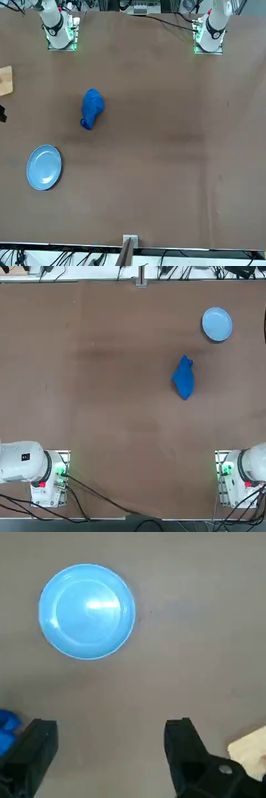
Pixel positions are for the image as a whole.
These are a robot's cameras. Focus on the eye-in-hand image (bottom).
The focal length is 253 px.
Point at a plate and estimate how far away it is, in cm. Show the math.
Pixel: (88, 611)
Edges: (38, 612), (135, 612)
Apparent size = 135 - 38 = 97 px
Actual size ≈ 20.0 cm
Depth = focal length × actual size / apparent size = 253 × 20.0 / 97 = 52.2 cm
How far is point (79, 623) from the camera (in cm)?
54.0
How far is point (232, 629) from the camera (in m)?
0.586
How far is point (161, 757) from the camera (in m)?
0.607
